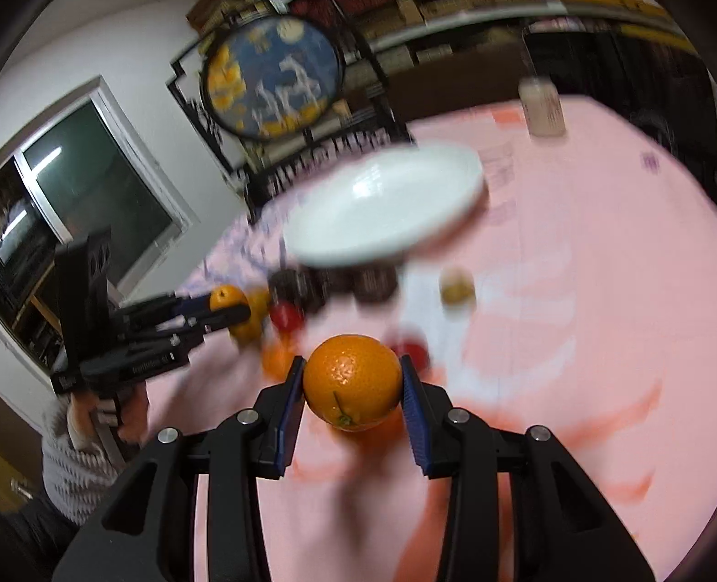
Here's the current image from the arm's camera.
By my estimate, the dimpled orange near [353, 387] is 9.8 cm from the camera.
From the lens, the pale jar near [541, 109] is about 27.6 cm away.
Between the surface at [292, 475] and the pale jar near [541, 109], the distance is 51.2 cm.
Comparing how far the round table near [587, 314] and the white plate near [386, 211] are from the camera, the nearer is the round table.
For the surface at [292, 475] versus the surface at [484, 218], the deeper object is the surface at [484, 218].
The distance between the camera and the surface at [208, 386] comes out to 27.0 cm.
